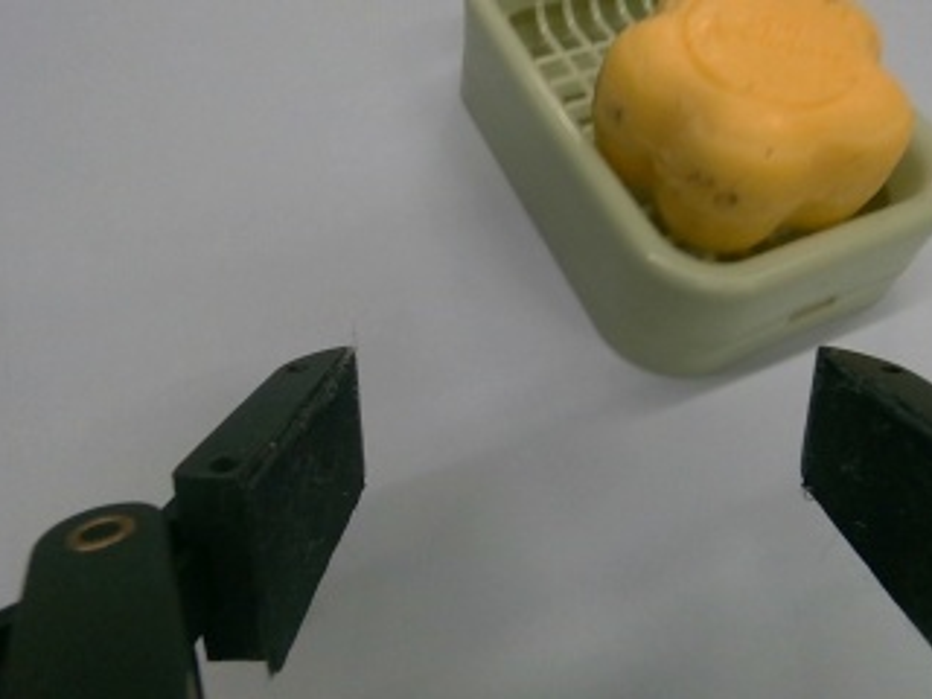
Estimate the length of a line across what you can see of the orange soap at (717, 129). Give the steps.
Actual span ≈ 6.5 cm
Edges: (595, 129), (913, 129)
Span in pixels = 913 - 595 = 318 px
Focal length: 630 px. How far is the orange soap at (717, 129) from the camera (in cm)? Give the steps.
Distance from the camera = focal length × actual span / span in pixels = 630 × 6.5 / 318 = 12.9 cm
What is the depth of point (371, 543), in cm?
12.8
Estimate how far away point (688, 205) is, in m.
0.132
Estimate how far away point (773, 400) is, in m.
0.148
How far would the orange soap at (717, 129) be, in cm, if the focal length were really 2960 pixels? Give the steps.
Distance from the camera = focal length × actual span / span in pixels = 2960 × 6.5 / 318 = 60.5 cm
